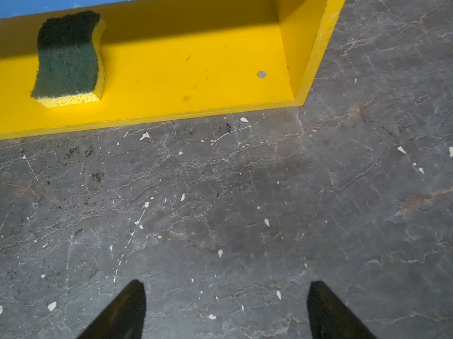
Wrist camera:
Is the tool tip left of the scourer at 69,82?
No.
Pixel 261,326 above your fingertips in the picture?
No.
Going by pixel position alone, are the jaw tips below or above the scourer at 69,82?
The jaw tips appear below the scourer at 69,82 in the image.
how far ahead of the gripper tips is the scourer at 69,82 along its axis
About 7.8 in along the axis.
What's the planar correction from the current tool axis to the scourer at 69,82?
Move 6.5 in to the left and 1.7 in up.
